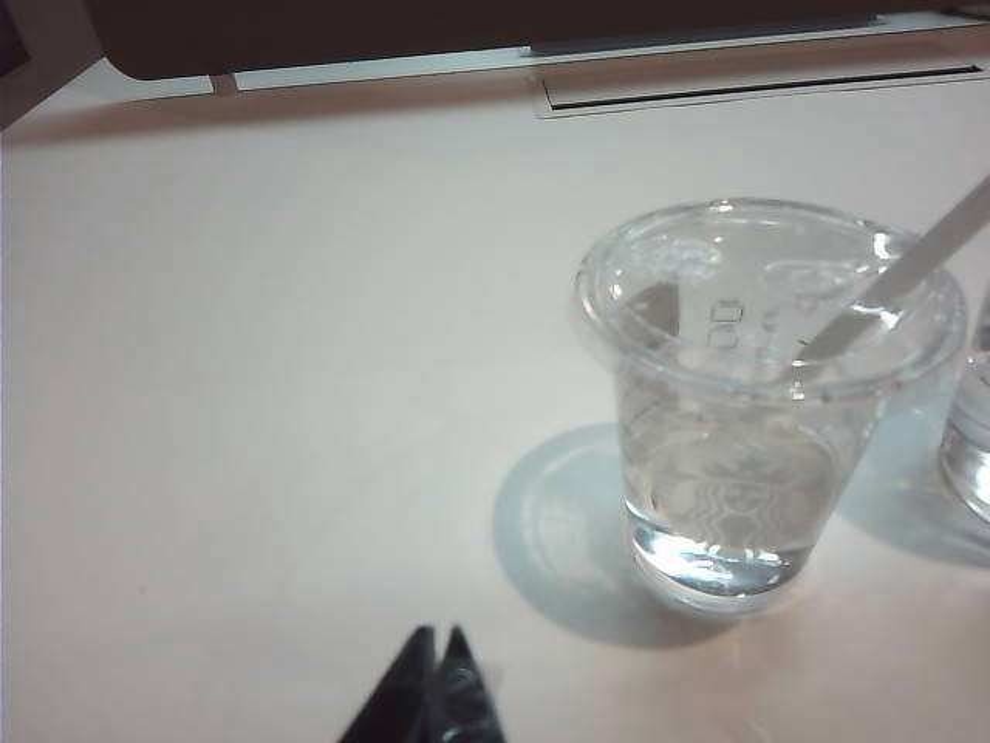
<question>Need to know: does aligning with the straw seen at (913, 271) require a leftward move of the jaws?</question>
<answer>No.</answer>
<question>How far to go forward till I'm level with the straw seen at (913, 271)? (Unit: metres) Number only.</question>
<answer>0.093</answer>
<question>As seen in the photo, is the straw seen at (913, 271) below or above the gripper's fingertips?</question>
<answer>Above.</answer>
